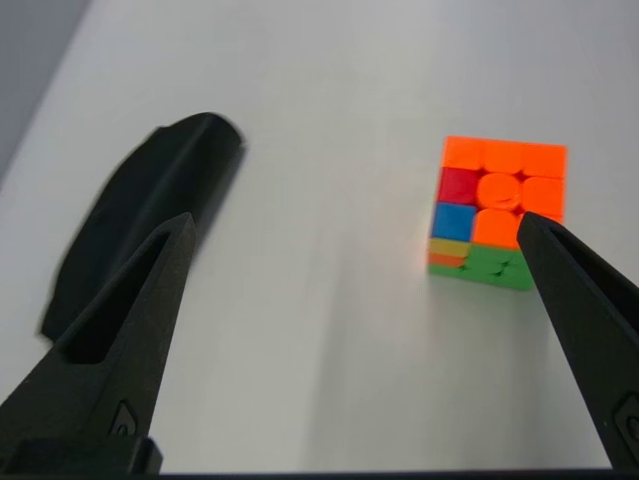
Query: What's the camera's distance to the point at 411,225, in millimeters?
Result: 256 millimeters
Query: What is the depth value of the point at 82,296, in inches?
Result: 10.1 inches
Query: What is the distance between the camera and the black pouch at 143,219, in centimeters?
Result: 26.0 centimeters
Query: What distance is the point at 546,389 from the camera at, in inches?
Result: 8.2 inches
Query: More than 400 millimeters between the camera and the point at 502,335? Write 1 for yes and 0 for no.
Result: 0
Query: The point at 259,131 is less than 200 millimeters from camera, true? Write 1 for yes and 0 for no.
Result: 0
